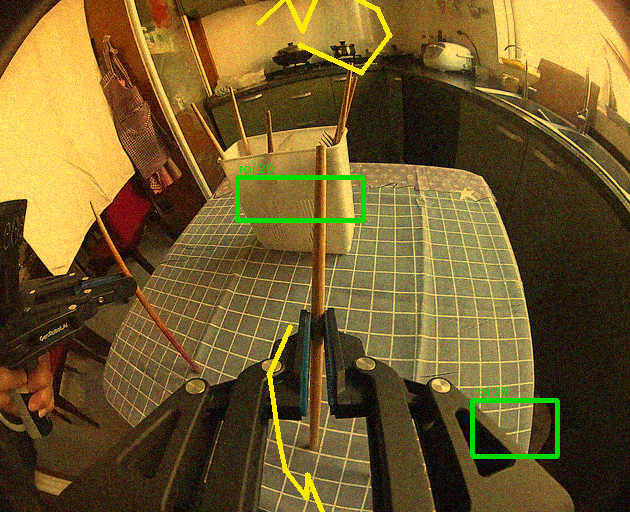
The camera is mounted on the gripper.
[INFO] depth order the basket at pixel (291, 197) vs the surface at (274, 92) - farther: the surface at (274, 92)
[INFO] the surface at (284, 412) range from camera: 6.7 cm
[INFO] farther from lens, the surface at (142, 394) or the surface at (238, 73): the surface at (238, 73)
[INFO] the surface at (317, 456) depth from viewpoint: 17.5 cm
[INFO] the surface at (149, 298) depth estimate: 34.9 cm
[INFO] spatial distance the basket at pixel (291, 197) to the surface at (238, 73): 211.9 cm
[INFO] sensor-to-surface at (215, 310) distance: 30.7 cm
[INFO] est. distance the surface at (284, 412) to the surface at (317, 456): 17.6 cm
